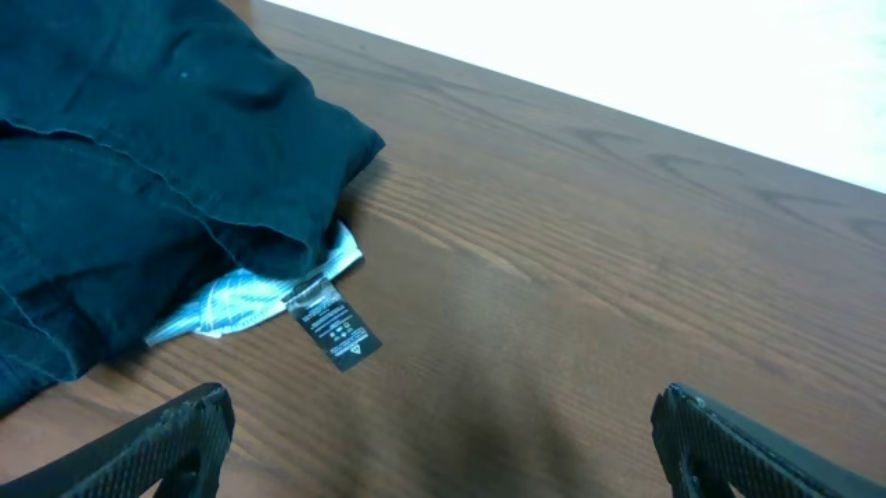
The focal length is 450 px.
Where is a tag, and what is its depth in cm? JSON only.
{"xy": [319, 306], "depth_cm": 27.6}
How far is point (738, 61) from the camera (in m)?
0.495
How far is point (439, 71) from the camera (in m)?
0.565
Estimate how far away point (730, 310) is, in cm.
33.4
